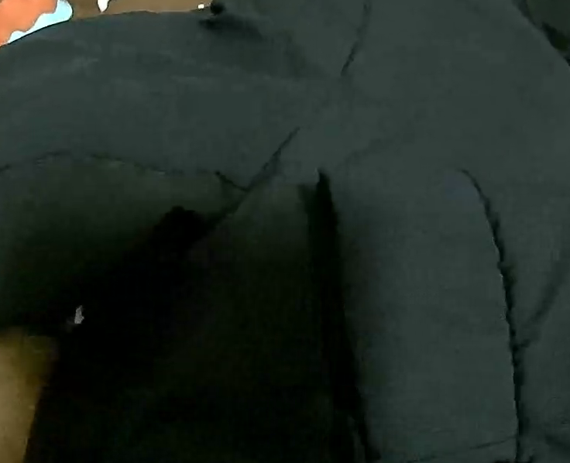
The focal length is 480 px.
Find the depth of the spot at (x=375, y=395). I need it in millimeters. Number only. 104
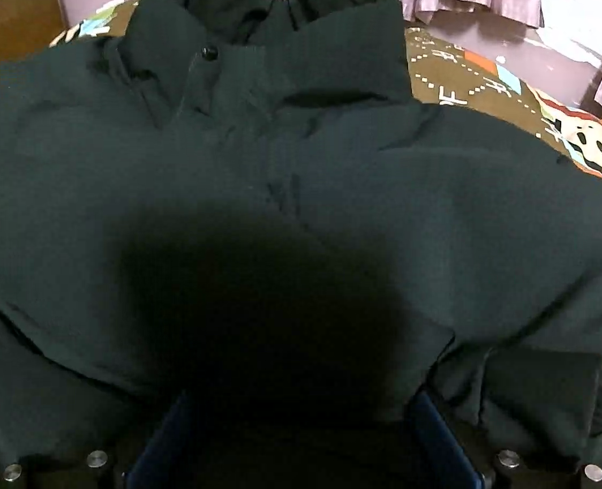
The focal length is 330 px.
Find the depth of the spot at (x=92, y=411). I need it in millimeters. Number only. 86
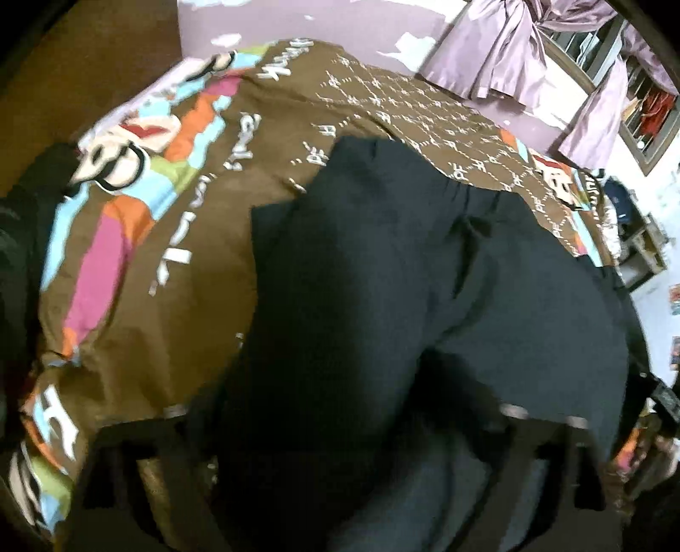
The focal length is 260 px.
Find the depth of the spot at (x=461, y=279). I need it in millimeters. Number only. 125
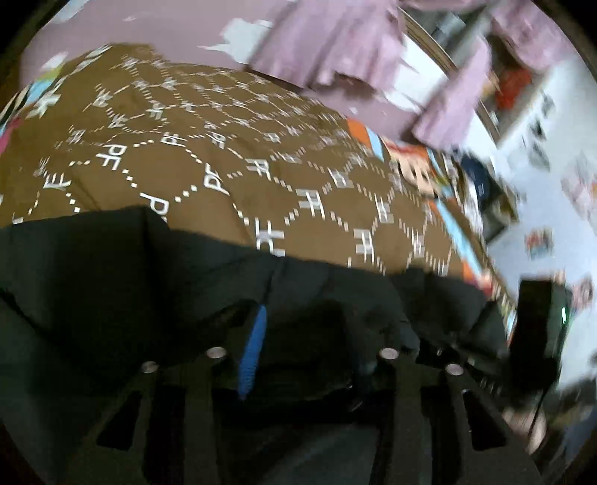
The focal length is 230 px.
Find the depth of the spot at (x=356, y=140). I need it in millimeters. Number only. 405
